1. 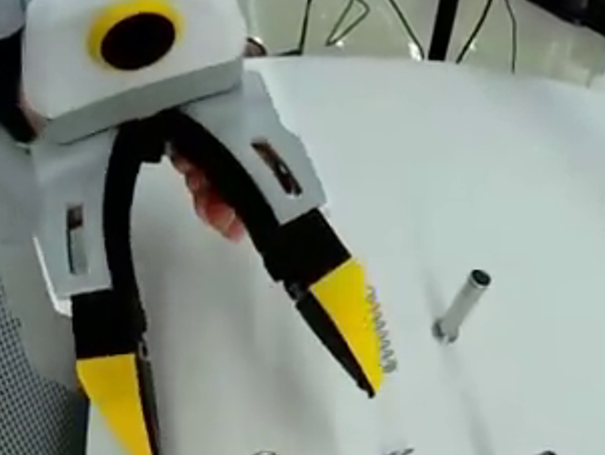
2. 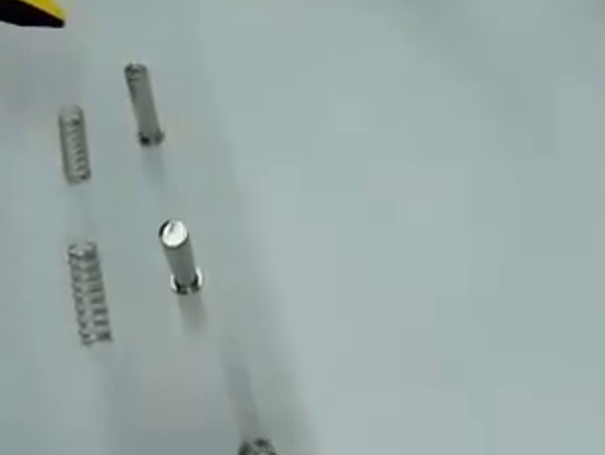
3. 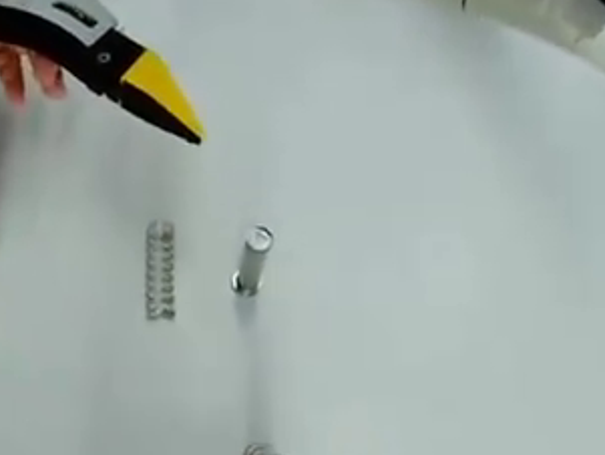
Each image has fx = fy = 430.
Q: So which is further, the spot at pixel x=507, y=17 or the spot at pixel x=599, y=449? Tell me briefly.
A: The spot at pixel x=507, y=17 is the more distant one.
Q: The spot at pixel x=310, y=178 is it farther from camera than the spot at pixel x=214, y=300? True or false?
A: True
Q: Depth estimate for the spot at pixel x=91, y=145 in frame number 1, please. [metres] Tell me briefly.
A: Around 0.135 metres.
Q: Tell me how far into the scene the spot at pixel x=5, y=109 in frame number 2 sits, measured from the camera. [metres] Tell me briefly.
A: Roughly 0.243 metres.
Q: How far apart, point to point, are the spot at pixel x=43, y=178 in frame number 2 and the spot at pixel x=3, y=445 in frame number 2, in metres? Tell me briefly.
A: Best guess: 0.156 metres.
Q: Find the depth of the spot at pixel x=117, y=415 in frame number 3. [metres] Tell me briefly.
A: It's 0.182 metres away.
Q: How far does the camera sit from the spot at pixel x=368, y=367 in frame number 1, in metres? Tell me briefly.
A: I'd estimate 0.141 metres.
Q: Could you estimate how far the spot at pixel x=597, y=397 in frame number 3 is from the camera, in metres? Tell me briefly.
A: 0.251 metres from the camera.
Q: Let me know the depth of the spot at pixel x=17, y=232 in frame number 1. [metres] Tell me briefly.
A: It's 0.210 metres away.
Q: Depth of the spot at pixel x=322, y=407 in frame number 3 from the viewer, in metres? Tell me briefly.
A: 0.206 metres.
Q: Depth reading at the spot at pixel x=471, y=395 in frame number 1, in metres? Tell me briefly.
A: Around 0.214 metres.
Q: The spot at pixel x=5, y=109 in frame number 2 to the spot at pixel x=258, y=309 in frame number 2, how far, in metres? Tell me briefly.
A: About 0.231 metres apart.
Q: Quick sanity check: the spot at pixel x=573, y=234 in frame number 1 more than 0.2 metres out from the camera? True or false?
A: True
